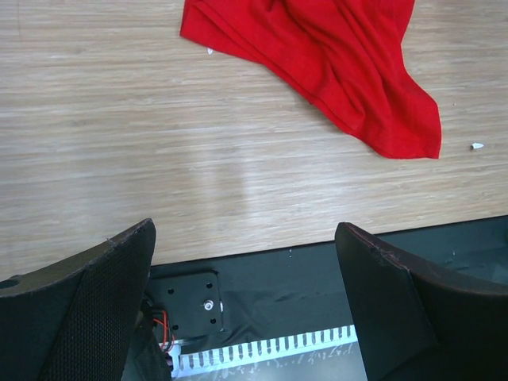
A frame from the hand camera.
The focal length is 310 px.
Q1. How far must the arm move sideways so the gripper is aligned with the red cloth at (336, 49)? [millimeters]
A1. right by 87

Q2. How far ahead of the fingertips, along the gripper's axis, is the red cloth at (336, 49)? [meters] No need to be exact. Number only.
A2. 0.23

